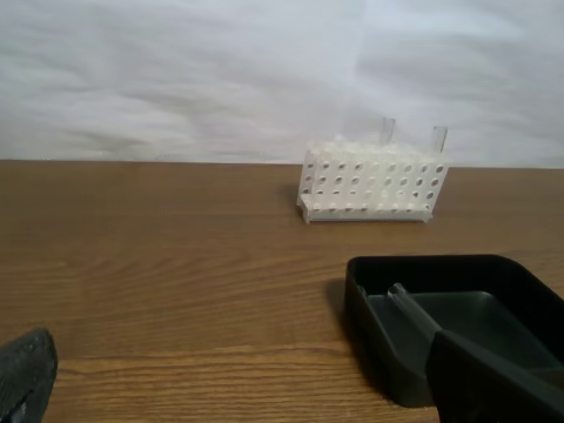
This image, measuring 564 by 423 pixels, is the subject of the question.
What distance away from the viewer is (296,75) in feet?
1.947

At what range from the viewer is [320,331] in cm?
34.0

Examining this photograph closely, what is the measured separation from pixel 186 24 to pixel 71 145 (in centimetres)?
25.7

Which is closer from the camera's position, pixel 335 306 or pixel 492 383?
pixel 492 383

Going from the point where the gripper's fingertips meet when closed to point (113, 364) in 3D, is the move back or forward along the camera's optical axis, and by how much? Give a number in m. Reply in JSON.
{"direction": "forward", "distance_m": 0.180}

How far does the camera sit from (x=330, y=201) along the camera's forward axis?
0.497 meters

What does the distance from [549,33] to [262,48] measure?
1.531 feet

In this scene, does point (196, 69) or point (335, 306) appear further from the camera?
point (196, 69)

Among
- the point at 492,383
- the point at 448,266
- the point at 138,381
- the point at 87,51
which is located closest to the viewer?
the point at 492,383

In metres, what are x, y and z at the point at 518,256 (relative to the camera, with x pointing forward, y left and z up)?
(0.502, -0.290, -0.056)

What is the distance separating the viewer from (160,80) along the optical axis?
0.549m

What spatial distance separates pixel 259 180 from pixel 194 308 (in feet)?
0.956

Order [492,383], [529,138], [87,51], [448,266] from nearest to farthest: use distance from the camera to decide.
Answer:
[492,383] < [448,266] < [87,51] < [529,138]

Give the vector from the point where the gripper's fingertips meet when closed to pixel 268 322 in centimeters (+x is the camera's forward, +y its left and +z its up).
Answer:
(24.4, 0.2, -6.3)

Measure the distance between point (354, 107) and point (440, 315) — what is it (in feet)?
1.249

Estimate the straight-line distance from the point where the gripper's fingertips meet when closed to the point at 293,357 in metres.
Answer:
0.231

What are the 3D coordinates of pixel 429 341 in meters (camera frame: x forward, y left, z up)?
(0.349, -0.129, -0.114)

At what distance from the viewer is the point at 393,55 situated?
61.4 cm

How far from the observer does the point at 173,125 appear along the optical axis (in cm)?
58.8

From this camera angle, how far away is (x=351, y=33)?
581mm

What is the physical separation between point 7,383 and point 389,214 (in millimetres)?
496

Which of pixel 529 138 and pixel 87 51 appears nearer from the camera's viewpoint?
pixel 87 51

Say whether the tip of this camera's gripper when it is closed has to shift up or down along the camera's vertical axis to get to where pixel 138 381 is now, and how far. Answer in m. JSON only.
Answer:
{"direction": "down", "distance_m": 0.088}

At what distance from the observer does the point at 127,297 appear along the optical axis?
0.338 metres

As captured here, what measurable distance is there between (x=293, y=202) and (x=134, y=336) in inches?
11.91

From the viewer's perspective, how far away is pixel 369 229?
50.8 cm

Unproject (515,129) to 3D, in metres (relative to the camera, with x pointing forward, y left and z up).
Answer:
(0.743, -0.424, 0.150)
